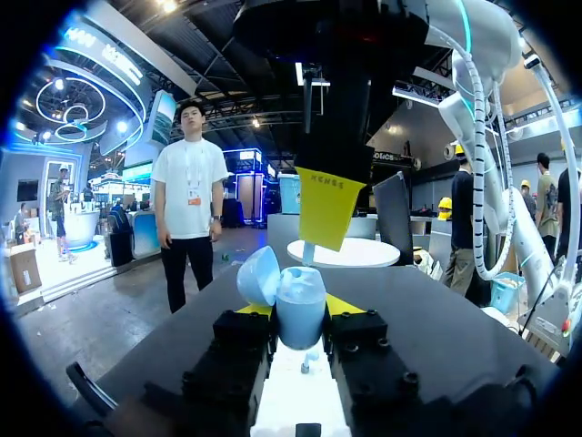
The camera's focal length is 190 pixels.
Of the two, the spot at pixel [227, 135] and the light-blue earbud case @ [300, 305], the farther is the spot at pixel [227, 135].
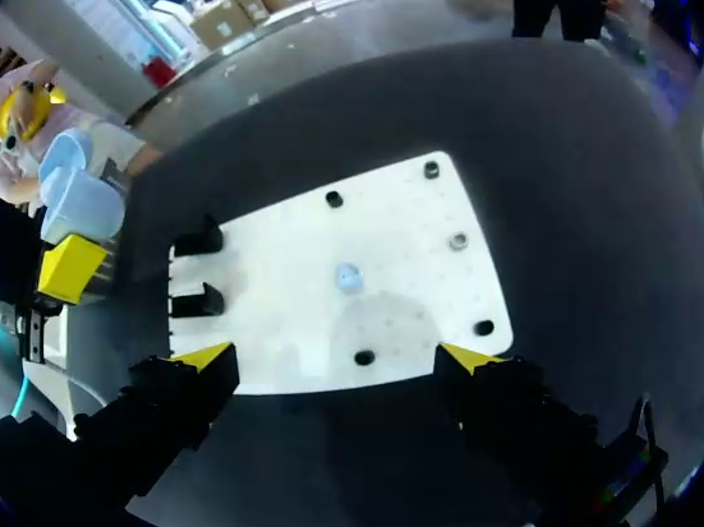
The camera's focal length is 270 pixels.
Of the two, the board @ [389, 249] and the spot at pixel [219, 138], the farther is the spot at pixel [219, 138].
